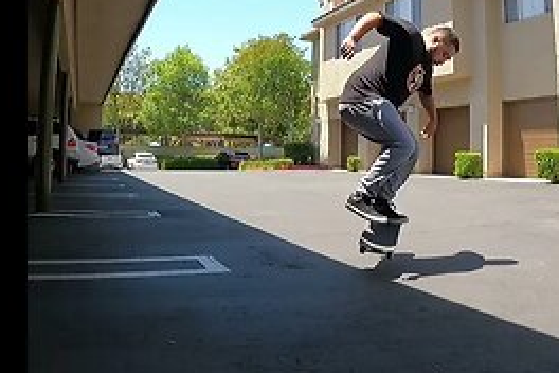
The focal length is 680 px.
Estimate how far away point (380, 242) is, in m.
4.45
